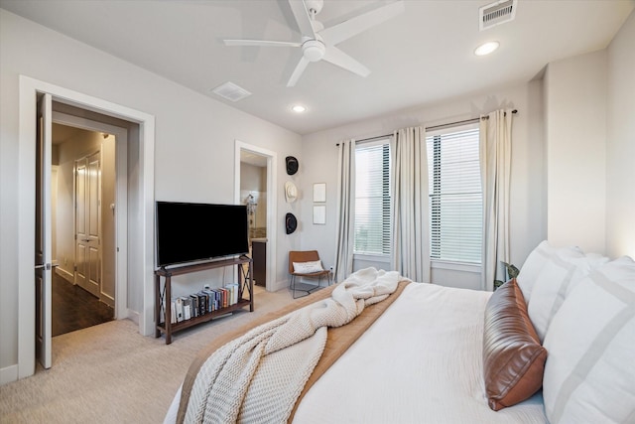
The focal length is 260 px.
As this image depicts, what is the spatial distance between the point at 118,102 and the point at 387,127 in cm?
337

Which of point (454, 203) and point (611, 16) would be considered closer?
point (611, 16)

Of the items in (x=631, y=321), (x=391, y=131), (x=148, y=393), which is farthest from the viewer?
(x=391, y=131)

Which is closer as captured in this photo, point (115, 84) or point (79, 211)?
point (115, 84)

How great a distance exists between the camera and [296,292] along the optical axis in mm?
4375

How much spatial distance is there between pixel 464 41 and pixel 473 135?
142cm

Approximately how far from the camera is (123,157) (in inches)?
129

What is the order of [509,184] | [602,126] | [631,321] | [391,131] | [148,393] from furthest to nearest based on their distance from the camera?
[391,131], [509,184], [602,126], [148,393], [631,321]

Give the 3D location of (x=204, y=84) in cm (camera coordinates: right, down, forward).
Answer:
(-132, -148, 306)

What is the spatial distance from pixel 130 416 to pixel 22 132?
2247 millimetres

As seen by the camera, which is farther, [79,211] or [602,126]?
[79,211]

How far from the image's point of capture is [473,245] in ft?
11.1

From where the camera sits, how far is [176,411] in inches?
43.9

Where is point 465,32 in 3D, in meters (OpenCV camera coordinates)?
(1.23, -1.49, 2.17)

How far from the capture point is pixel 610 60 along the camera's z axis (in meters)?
2.35

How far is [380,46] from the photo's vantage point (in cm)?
235

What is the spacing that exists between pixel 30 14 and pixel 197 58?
1.17m

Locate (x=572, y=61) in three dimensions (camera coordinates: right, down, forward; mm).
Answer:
(2484, -1466, 2547)

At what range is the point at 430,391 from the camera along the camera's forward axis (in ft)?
3.09

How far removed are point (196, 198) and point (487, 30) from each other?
3.36 m

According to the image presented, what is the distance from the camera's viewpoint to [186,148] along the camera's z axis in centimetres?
314

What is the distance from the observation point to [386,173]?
409 cm

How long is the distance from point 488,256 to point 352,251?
1.85m
